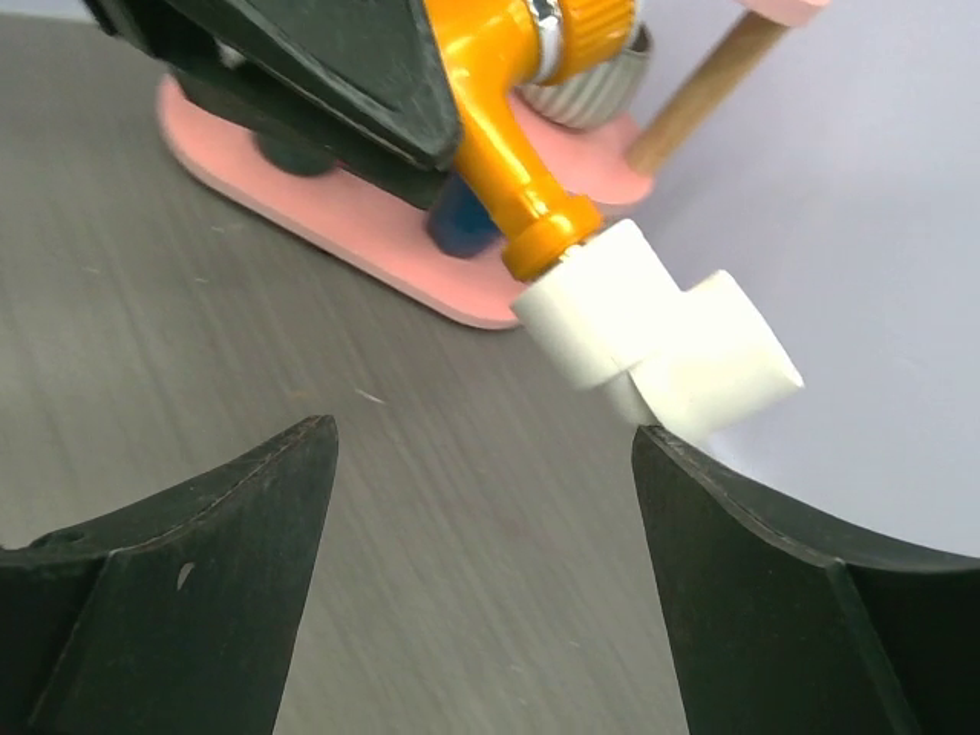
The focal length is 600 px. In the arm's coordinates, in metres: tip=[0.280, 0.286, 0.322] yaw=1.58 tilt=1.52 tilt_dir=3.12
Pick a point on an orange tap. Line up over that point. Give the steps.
Orange tap: at (487, 39)
Where the gripper would land: (244, 652)
Offset right in the image ≈ -0.029 m (measured parallel to the ground, though from here the point appears right of the landing spot)
Offset up in the image ≈ 0.074 m
Image right, in the arm's axes = (cos(yaw), sin(yaw)) = (cos(1.58), sin(1.58)) = (-0.009, 1.000)
Image up, in the arm's axes = (-sin(yaw), cos(yaw)) = (-1.000, -0.009)
Move = offset right × image right + offset up × image up = -0.029 × (-0.009, 1.000) + 0.074 × (-1.000, -0.009) = (-0.074, -0.030) m
Goal = tip + move = (0.280, 0.286) + (-0.074, -0.030) = (0.206, 0.256) m
Distance to move = √((-0.074)² + (-0.030)²) = 0.080 m
Lined up before moving (within 0.02 m)? 0.080 ≥ 0.02, so no
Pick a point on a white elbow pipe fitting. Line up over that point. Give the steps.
White elbow pipe fitting: at (692, 360)
Where the gripper would land: (244, 652)
Offset right in the image ≈ 0.041 m
Offset up in the image ≈ 0.017 m
Image right, in the arm's axes = (cos(yaw), sin(yaw)) = (cos(1.58), sin(1.58)) = (-0.009, 1.000)
Image up, in the arm's axes = (-sin(yaw), cos(yaw)) = (-1.000, -0.009)
Move = offset right × image right + offset up × image up = 0.041 × (-0.009, 1.000) + 0.017 × (-1.000, -0.009) = (-0.017, 0.041) m
Goal = tip + move = (0.280, 0.286) + (-0.017, 0.041) = (0.263, 0.327) m
Distance to move = √((-0.017)² + 0.041²) = 0.044 m
Lined up before moving (within 0.02 m)? 0.044 ≥ 0.02, so no
